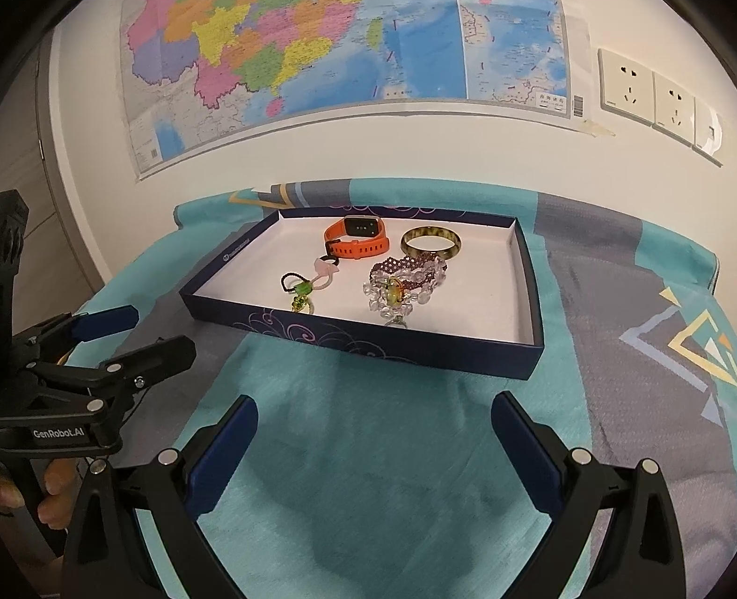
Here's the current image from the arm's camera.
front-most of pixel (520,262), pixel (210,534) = Pixel (210,534).
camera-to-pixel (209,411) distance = 0.16 metres.
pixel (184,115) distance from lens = 0.39 metres.
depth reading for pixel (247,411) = 0.10 metres.
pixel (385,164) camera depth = 0.36 metres.
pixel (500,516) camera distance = 0.10 metres.
